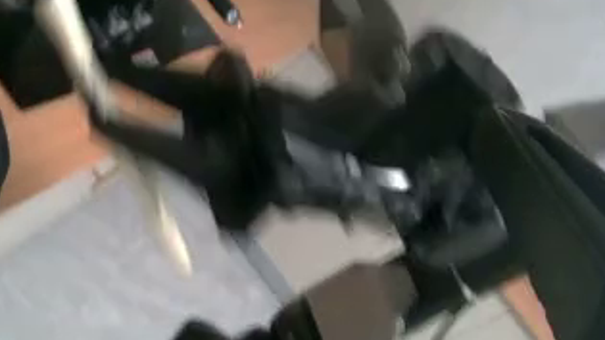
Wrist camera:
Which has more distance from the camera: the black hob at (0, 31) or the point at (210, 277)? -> the point at (210, 277)
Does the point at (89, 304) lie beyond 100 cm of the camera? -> yes
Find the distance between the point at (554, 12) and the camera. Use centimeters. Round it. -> 212 cm
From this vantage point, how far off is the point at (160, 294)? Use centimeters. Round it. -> 205 cm
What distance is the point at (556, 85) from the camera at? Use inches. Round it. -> 86 in
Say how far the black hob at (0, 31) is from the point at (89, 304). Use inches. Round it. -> 45 in
